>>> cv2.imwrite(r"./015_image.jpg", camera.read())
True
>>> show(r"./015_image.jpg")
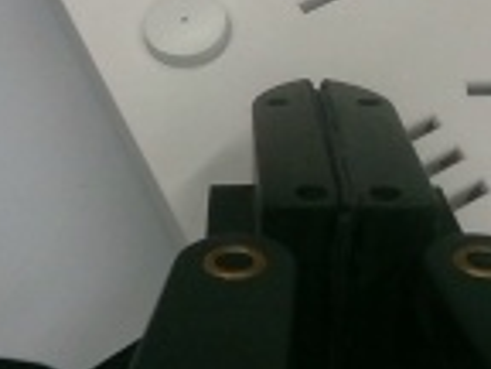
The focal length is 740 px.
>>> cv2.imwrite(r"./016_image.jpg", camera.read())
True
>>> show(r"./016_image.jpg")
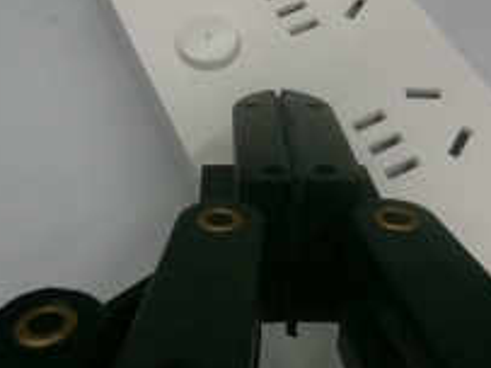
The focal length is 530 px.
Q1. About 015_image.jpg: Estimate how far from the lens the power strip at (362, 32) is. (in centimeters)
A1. 12.2

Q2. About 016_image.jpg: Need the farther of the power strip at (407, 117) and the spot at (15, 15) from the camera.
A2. spot at (15, 15)

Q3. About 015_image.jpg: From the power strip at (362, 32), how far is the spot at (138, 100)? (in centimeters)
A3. 3.9

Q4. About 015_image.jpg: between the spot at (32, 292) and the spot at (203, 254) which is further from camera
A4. spot at (32, 292)

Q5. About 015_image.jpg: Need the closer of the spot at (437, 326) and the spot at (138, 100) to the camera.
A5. spot at (437, 326)

